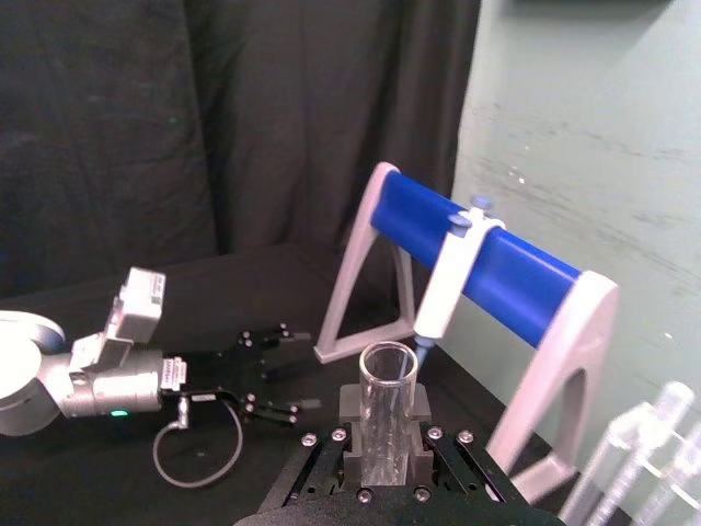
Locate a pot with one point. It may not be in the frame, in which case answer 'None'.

None

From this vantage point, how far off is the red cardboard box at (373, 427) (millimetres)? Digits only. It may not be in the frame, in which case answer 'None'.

None

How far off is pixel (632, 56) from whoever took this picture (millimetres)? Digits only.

597

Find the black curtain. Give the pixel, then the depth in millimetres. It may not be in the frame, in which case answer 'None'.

(164, 133), 678mm

